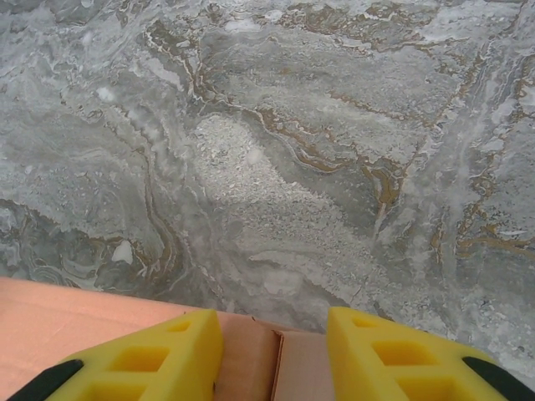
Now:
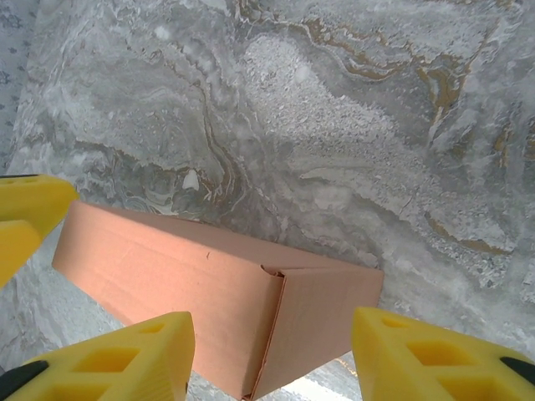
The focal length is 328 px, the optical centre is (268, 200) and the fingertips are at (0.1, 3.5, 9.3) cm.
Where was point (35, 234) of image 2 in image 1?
out of view
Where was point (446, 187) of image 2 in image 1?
[392, 278]
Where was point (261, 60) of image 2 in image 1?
[212, 137]
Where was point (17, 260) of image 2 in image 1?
out of view
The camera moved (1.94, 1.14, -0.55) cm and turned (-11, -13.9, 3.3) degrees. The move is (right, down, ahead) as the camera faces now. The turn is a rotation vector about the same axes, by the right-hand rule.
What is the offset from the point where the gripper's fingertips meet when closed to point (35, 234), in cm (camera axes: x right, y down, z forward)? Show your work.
Same point in image 1: out of view, so can't triangulate
Depth ≈ 16.2 cm
Right of the camera ≈ -11.7 cm
Down from the camera ≈ 1.7 cm
From the fingertips = (right, down, depth) - fingertips = (-11.7, 1.7, 16.2) - (0.1, 3.5, 9.3) = (-11.8, -1.8, 6.9) cm
If I closed now, would that point be between the fingertips? no
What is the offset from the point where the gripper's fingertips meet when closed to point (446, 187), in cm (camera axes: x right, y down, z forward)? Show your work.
Same point in image 1: (392, 278)
Lens distortion: small
With the camera's turn undone = (392, 278) rotated by (11, 13.9, -3.3) degrees = (493, 209)
Parallax in x = 493 - 446 = 47 px
Pixels from centre = 493 - 268 = 225 px
Depth = (focal length × move right - pixels from centre × move ahead) / parallax = (328 × 1.94 - 225 × (-0.55)) / 47 = (636.32 - (-123.75)) / 47 = 760.07 / 47 = 16.2 cm
Right of the camera = (x - centre x) × depth / focal length = (446 - 268) × 16.2 / 328 = 8.8 cm
Down from the camera = (y - centre y) × depth / focal length = (187 - 200) × 16.2 / 328 = -0.6 cm
From the fingertips = (right, down, depth) - fingertips = (8.8, -0.6, 16.2) - (0.1, 3.5, 9.3) = (8.7, -4.1, 6.9) cm
If I closed now, would that point be between the fingertips? no
